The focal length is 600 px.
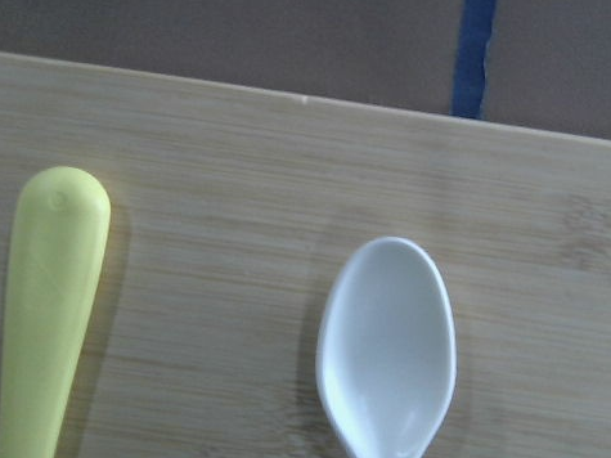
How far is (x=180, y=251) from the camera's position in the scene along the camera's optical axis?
15.8 centimetres

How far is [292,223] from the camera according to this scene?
156mm

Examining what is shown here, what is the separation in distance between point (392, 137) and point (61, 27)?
9.9 centimetres

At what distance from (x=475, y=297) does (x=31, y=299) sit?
0.364 feet

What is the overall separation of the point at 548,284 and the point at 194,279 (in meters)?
0.091

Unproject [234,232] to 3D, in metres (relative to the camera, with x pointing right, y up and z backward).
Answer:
(-0.018, -0.001, -0.157)

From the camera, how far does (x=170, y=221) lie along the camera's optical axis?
0.158m

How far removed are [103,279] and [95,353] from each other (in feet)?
0.062

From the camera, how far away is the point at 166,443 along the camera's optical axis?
0.513 feet

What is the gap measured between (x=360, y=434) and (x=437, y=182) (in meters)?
0.066

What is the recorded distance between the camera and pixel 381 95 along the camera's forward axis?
0.549 feet

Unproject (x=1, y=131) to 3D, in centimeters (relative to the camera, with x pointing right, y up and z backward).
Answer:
(-7.9, 2.6, -16.2)

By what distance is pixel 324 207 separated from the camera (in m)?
0.156

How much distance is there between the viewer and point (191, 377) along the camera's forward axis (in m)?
0.156

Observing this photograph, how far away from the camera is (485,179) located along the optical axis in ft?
0.503

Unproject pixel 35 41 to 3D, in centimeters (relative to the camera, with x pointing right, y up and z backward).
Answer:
(-7.6, 5.3, -17.3)

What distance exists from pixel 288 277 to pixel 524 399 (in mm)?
68

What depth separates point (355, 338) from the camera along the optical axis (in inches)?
5.84
